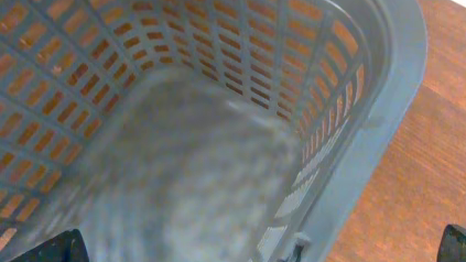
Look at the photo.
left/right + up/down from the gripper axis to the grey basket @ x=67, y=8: left 18 cm and up 2 cm
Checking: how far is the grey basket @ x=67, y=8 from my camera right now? approx. 32 cm
